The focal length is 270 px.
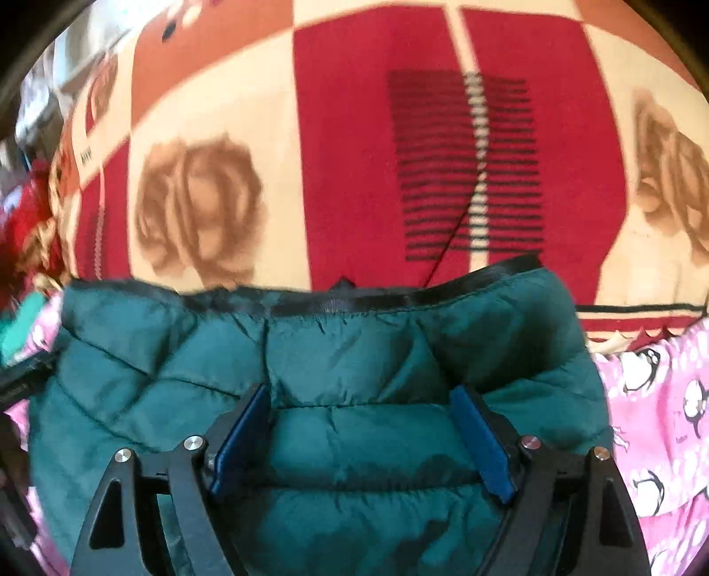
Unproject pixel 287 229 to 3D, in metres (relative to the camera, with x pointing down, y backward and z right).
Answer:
(-0.065, -0.199, -0.054)

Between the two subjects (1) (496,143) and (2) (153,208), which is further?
(2) (153,208)

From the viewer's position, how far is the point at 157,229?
0.761 feet

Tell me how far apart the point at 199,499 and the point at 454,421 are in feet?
0.346

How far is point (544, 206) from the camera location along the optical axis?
150mm

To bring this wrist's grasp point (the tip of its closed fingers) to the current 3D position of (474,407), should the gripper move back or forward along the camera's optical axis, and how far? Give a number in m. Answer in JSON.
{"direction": "back", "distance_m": 0.035}

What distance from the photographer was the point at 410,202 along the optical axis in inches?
6.78

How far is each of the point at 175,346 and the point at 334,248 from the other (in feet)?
0.430

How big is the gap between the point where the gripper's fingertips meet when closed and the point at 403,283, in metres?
0.089

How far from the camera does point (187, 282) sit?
0.789 feet

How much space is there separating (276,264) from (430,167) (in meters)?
0.138

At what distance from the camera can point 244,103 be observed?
167mm

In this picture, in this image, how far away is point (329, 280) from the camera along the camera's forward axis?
20.3 centimetres

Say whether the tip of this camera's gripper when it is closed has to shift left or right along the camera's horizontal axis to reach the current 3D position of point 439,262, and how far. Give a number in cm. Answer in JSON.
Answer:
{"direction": "right", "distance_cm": 5.6}

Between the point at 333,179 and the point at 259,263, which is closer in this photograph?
the point at 333,179

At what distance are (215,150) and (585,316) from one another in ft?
1.127

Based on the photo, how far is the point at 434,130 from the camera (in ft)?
0.495

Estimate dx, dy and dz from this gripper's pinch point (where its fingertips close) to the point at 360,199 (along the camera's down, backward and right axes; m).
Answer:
(-0.116, -0.050, 0.001)

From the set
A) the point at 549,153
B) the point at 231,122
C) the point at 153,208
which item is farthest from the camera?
the point at 153,208

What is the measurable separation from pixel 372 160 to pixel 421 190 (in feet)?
0.130

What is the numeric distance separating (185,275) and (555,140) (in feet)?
1.144

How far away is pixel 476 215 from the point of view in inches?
6.55

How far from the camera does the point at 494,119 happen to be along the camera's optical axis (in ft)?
0.453

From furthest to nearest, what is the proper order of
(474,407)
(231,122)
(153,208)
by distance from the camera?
(153,208), (231,122), (474,407)

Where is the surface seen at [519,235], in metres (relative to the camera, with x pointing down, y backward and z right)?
(-0.056, -0.162, 0.114)

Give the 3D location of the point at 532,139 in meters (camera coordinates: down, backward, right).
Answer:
(-0.125, -0.135, 0.125)

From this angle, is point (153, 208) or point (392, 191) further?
point (153, 208)
